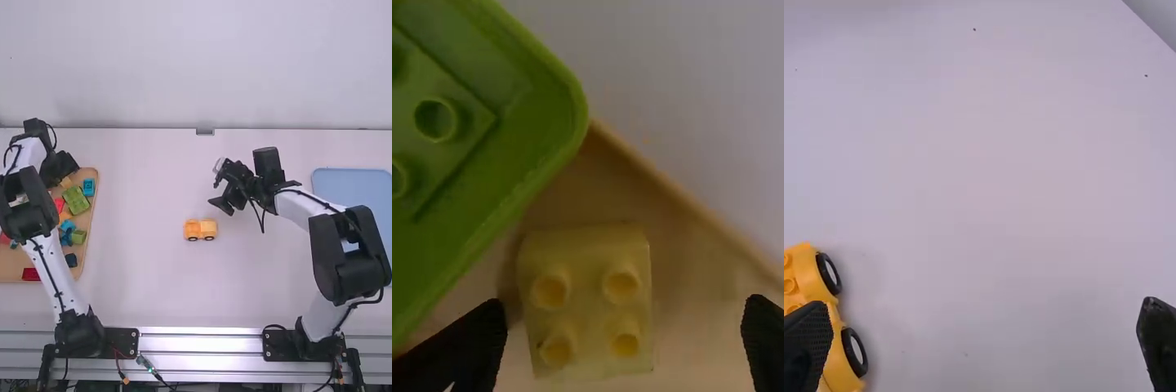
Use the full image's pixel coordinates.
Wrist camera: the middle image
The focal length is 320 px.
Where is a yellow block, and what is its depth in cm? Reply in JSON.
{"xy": [588, 303], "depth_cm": 8.0}
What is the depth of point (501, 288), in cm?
9.8
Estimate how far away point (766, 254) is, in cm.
10.5
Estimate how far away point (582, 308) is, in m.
0.080
